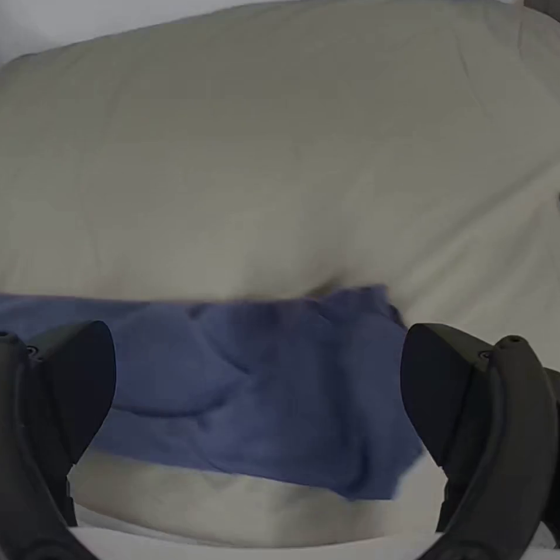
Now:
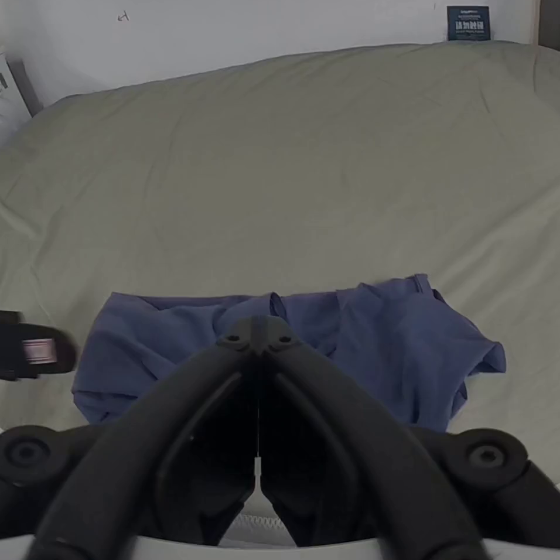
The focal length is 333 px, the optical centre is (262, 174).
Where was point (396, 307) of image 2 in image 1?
[345, 331]
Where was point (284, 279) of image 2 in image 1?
[229, 280]
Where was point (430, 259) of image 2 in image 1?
[393, 258]
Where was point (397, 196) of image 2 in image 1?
[359, 176]
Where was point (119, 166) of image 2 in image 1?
[58, 137]
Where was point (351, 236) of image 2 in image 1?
[302, 227]
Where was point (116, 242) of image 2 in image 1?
[48, 229]
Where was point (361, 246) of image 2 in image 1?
[313, 239]
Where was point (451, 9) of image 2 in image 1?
out of view
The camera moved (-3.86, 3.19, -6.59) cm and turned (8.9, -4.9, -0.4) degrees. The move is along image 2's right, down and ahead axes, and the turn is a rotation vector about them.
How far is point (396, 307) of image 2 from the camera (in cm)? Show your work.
Same point in image 1: (345, 331)
Lens distortion: too large to triangulate
Depth by eye ~ 25.5 cm
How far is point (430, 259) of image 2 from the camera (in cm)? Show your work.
Same point in image 1: (393, 258)
Lens distortion: too large to triangulate
Depth by eye ~ 34.3 cm
